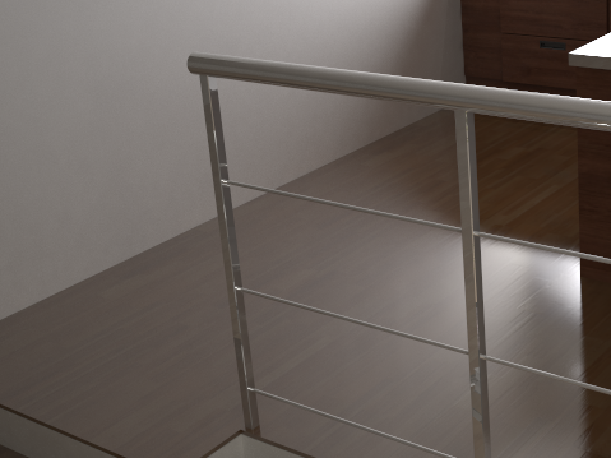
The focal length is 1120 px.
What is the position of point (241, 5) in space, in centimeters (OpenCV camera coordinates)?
(-26, -91, 454)

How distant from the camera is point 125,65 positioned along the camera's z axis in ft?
13.6

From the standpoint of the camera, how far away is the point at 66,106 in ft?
13.1

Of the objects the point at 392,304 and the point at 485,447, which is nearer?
the point at 485,447

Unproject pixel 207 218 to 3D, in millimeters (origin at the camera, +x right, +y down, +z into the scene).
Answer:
(-392, -46, 4616)

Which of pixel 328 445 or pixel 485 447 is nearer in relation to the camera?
pixel 485 447

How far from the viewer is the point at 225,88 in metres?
4.56

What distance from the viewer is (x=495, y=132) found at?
5.33m

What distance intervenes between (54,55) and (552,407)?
6.78ft

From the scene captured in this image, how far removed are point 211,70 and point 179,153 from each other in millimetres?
1729

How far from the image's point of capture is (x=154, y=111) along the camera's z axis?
169 inches

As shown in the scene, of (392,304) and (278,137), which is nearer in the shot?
(392,304)

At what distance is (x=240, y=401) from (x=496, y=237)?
1.19m

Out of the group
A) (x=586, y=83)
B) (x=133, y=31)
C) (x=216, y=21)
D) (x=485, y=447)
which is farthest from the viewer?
(x=216, y=21)

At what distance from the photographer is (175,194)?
4458 mm

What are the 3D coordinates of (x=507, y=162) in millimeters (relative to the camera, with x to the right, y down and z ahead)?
(897, -294, 4910)

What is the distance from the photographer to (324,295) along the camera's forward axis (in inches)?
152

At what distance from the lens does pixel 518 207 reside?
4410mm

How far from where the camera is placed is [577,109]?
209cm

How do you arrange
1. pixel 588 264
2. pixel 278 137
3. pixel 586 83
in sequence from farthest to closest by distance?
pixel 278 137
pixel 588 264
pixel 586 83

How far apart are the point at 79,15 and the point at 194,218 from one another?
0.99m

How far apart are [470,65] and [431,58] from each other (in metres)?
0.31

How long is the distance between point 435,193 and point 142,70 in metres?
1.30
